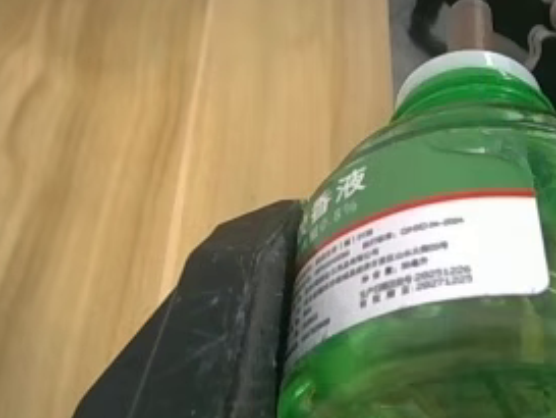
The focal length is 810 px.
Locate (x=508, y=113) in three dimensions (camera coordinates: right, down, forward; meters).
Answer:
(0.024, -0.010, 0.081)

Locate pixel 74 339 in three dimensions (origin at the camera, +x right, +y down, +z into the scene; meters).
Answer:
(-0.078, 0.050, 0.333)

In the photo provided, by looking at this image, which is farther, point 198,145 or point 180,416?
point 198,145

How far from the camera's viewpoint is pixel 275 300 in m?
0.08

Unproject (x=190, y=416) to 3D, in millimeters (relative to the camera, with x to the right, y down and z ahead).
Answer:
(-6, 15, 63)

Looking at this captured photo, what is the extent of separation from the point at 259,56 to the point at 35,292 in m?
0.17

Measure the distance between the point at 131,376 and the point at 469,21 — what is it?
0.261ft

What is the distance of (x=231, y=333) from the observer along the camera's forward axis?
0.224 ft

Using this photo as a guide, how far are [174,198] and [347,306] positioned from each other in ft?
1.01

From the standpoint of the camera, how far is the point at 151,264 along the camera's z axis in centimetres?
35.5

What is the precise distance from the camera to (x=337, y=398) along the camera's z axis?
72 millimetres

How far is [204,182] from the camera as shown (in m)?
0.38

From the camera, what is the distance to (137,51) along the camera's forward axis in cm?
42.7

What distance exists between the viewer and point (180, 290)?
2.94 inches

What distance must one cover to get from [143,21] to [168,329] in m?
0.39

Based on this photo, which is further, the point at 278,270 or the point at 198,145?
the point at 198,145

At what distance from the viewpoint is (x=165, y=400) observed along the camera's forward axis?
0.06 metres

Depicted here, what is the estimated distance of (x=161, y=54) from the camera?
0.43m

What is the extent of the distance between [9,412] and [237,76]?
19.5cm
